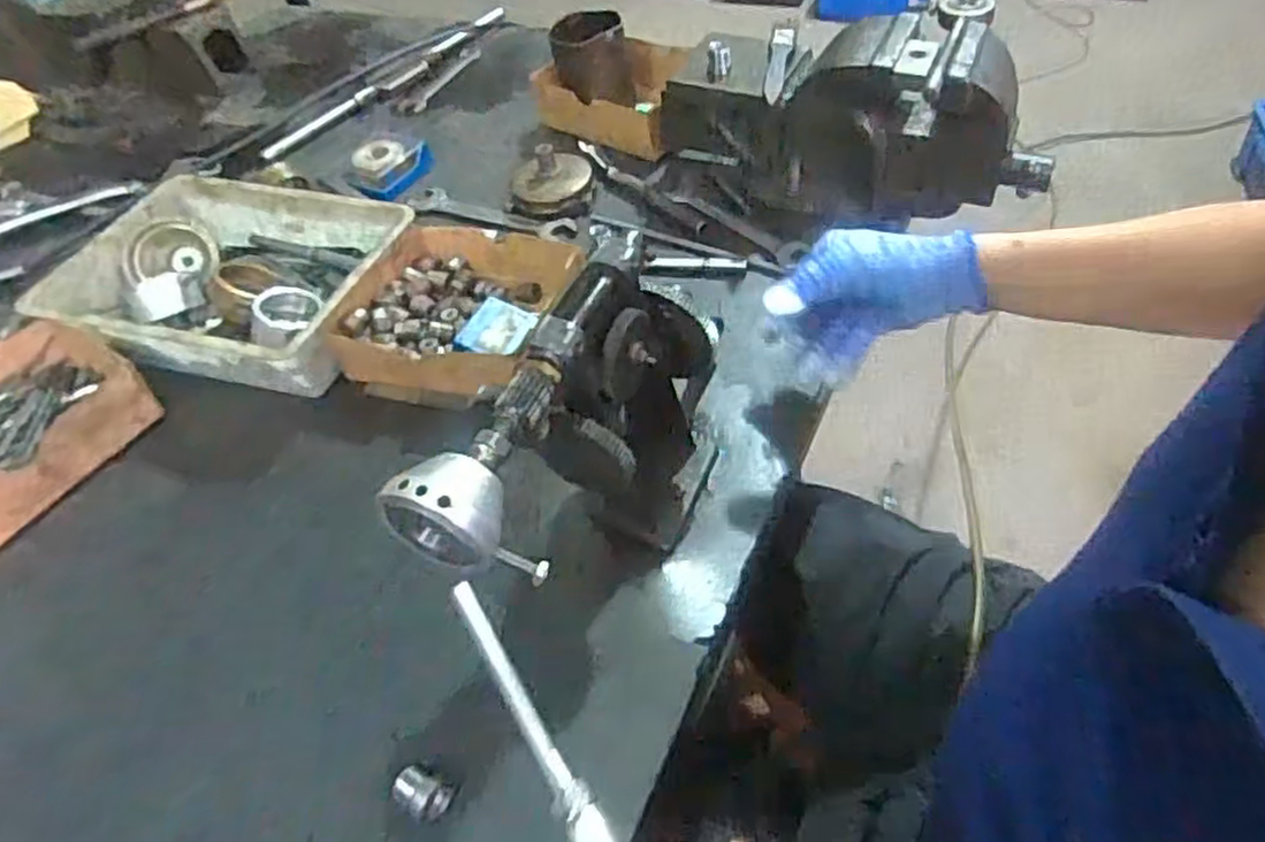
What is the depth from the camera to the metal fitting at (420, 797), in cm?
40.7
